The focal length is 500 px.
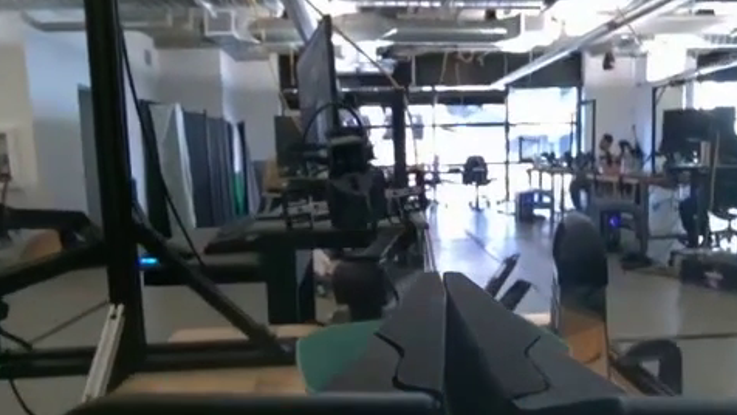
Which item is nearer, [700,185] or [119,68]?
[119,68]

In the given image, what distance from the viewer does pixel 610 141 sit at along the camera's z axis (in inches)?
190.73

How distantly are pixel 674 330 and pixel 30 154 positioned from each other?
500.9 centimetres

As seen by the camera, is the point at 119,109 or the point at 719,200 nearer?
the point at 119,109

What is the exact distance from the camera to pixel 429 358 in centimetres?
6.7

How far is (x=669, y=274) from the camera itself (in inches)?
149.47

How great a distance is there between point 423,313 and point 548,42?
5568 mm

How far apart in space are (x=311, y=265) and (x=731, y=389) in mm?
2091

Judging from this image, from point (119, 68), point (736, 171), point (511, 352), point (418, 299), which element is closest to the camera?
point (511, 352)

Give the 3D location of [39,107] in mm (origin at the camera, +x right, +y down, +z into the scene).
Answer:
(-2798, -853, 4423)

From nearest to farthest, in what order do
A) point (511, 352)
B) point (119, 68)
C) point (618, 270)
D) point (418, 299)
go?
1. point (511, 352)
2. point (418, 299)
3. point (119, 68)
4. point (618, 270)

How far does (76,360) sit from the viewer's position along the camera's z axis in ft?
2.58

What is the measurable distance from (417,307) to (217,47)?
5939mm

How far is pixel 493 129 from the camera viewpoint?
517.7 centimetres

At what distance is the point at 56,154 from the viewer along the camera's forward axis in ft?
15.02

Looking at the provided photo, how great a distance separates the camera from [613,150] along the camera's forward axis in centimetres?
486.5

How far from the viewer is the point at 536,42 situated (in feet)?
16.47

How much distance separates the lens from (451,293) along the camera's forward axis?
9.1 cm

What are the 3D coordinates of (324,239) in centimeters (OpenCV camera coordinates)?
(-10.2, 7.6, 120.7)

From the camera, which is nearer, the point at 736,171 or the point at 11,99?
the point at 736,171

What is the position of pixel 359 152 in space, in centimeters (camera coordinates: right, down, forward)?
(-1.0, -7.2, 66.4)

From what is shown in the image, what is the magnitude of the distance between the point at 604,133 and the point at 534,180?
882 millimetres

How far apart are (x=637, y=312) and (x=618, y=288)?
473mm
